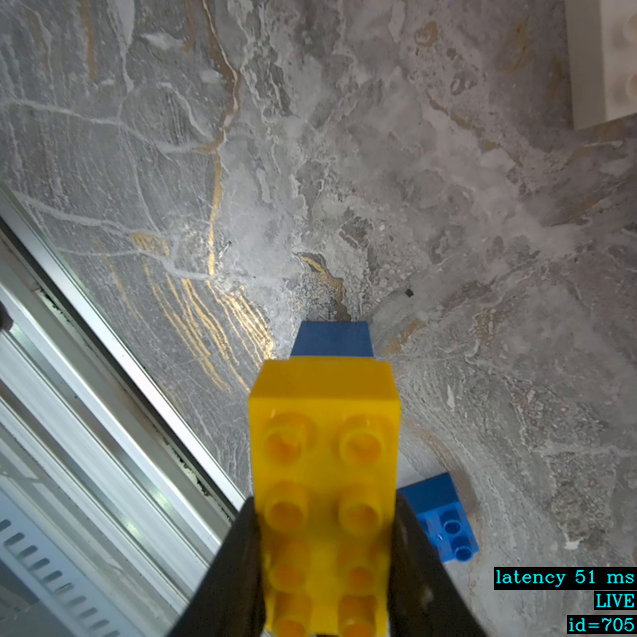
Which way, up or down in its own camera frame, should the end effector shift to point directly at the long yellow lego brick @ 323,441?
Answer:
up
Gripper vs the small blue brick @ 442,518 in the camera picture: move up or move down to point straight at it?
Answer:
down
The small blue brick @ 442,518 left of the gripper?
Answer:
no
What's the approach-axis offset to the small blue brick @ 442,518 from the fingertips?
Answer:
5.3 centimetres
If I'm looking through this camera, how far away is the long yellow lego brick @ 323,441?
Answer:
7.2 centimetres
